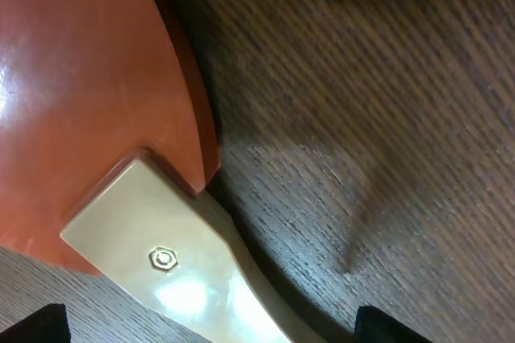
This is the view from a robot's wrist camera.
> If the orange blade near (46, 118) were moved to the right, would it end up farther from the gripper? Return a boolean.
false
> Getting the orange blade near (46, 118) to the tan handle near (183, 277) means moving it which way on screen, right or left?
right
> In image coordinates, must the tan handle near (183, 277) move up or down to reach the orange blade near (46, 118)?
up
